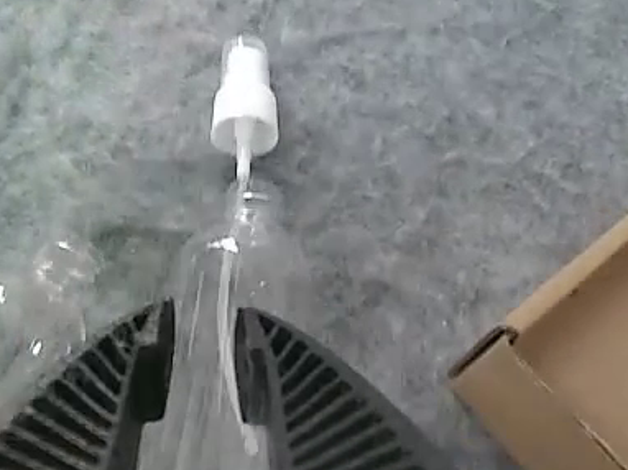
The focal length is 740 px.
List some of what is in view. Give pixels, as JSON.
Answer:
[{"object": "bottle", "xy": [212, 276]}]

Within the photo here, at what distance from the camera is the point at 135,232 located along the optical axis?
0.770 ft

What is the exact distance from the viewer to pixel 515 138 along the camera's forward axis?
0.271 metres

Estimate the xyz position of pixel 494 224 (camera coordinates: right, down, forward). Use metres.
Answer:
(0.060, -0.004, 0.254)

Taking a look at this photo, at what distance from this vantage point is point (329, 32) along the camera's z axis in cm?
28.2

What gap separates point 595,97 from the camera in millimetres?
284

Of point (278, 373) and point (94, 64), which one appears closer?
point (278, 373)

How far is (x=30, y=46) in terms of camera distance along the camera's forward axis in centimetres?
25.9

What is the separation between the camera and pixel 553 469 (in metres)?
0.201

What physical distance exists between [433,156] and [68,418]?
189mm

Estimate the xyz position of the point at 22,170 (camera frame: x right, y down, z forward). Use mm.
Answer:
(-96, -21, 238)

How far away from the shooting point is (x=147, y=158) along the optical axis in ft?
0.808

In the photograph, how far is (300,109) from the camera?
264mm

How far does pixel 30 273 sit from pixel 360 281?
0.103m

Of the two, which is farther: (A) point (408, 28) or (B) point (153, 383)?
(A) point (408, 28)

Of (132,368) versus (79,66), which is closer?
(132,368)

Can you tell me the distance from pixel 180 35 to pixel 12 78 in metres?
0.062

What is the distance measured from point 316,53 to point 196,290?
10.9 centimetres
